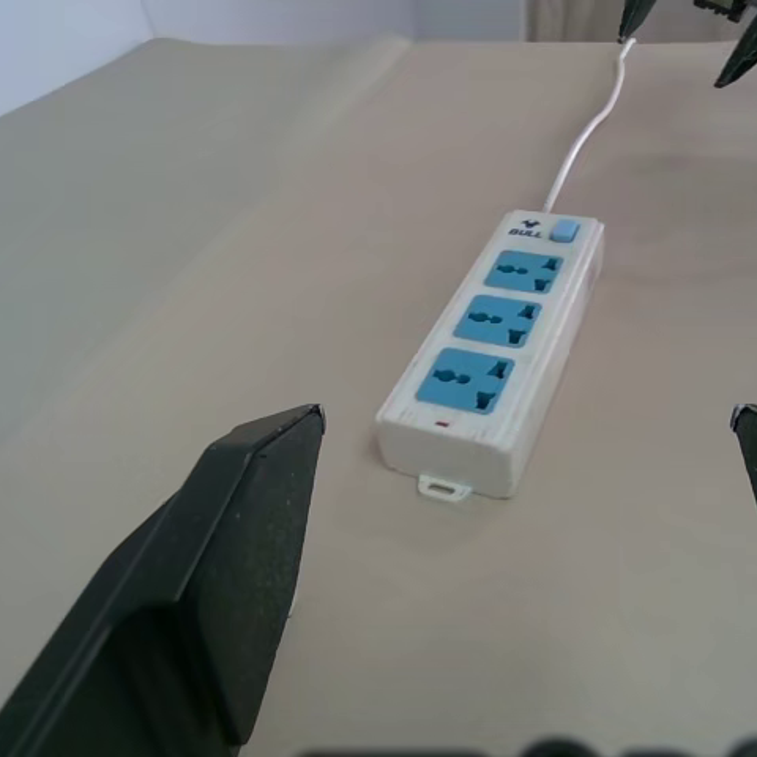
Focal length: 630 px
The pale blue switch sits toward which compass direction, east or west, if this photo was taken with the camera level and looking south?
west
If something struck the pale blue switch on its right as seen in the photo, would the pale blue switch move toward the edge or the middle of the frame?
the middle
